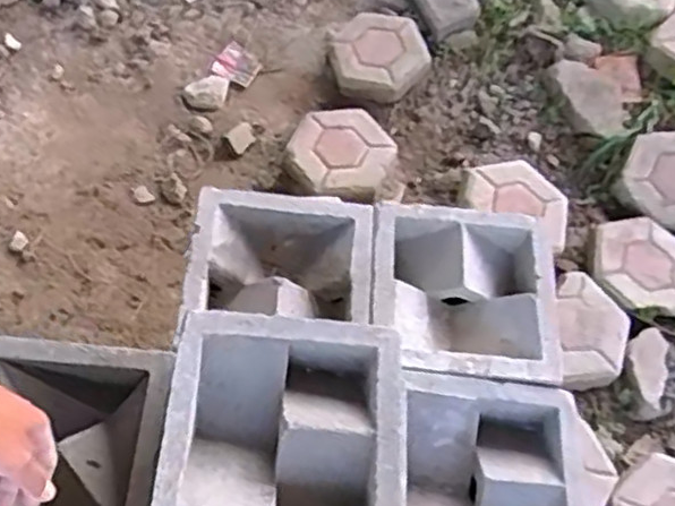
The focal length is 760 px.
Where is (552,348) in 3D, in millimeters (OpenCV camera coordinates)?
(226, 100, 826)

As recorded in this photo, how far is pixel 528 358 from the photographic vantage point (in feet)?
2.694

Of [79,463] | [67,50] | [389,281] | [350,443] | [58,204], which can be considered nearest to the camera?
[350,443]

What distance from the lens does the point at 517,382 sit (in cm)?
79.9

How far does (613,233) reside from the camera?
1.479 m

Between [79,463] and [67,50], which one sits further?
[67,50]

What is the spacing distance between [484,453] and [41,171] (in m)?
1.028

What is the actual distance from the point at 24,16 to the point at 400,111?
2.753ft

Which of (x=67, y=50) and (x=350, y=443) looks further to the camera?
(x=67, y=50)

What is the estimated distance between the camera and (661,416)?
136.7 cm

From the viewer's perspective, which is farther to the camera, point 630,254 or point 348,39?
point 348,39

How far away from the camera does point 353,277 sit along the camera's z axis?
0.826 m

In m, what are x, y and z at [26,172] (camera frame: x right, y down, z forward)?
(-0.600, -0.155, 1.421)

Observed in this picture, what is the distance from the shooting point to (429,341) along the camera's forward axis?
0.831m

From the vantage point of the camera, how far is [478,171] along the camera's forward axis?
4.853 feet

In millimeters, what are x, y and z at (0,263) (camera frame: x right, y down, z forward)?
(-606, 18, 1327)

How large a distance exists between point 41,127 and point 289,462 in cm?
108.6

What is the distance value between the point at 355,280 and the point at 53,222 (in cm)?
79.2

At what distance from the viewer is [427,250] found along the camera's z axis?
2.949 ft

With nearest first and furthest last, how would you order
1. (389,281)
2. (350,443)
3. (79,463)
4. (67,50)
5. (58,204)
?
(350,443), (79,463), (389,281), (58,204), (67,50)

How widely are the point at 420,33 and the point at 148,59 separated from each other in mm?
596

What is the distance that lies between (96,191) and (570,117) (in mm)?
976

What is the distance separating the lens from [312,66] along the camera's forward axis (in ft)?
5.354
